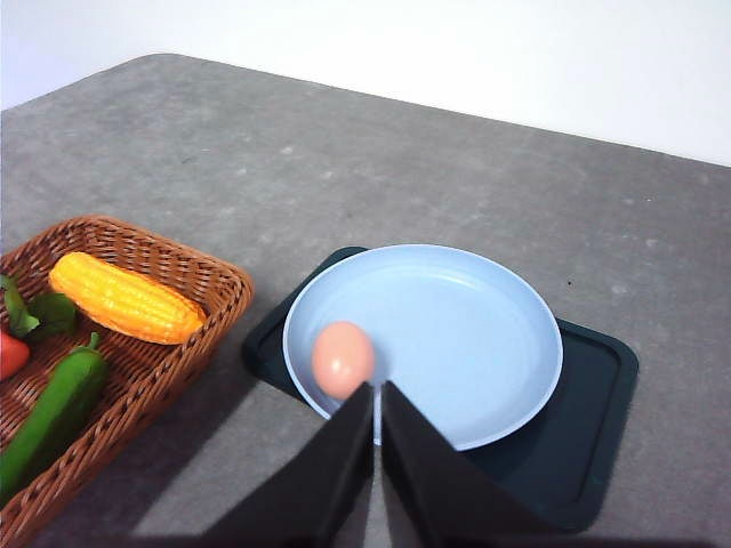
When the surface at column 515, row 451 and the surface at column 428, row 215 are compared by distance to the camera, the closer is the surface at column 515, row 451.
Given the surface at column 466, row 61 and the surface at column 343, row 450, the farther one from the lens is the surface at column 466, row 61.
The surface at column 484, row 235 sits 51.6 centimetres from the camera.
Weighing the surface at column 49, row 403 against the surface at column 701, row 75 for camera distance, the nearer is the surface at column 49, row 403.
